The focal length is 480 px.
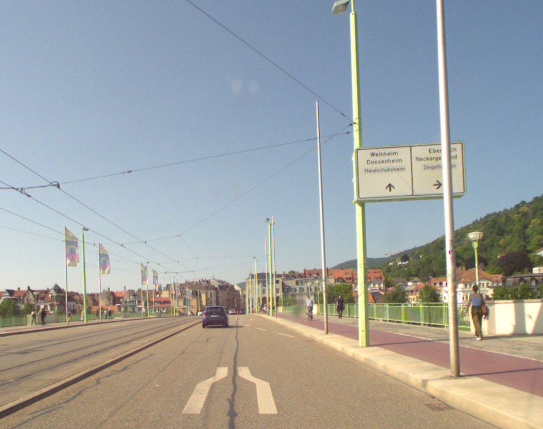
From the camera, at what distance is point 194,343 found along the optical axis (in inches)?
710

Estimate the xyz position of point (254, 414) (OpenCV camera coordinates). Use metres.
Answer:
(-0.24, 2.72, 6.26)

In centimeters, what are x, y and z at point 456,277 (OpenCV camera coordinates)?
(313, 113, 875)

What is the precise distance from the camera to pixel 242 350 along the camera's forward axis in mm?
15402

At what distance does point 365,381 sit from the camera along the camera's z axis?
918cm

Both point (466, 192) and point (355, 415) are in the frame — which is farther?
point (466, 192)

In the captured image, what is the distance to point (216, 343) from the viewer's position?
1819 cm

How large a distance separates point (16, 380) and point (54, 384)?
155 cm

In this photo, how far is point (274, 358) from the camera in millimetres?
13181

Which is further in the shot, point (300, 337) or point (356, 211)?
point (300, 337)

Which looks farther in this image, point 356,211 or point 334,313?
point 334,313

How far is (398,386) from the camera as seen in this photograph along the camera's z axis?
8641mm

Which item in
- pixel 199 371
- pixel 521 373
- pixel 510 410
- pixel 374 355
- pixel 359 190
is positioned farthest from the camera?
pixel 359 190

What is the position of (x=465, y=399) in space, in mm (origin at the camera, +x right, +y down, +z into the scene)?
(2642, 2542, 6696)

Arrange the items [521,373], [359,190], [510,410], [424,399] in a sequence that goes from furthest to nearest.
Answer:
[359,190] → [521,373] → [424,399] → [510,410]

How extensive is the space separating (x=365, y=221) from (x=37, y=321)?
43.8 m

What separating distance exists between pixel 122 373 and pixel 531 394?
7766 mm

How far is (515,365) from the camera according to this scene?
930 centimetres

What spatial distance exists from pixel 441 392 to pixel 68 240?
147 feet

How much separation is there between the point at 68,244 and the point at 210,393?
4278 cm

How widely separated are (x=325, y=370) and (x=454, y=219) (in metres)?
4.27

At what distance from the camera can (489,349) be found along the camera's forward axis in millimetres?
12091

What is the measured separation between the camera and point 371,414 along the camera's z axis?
6419 millimetres
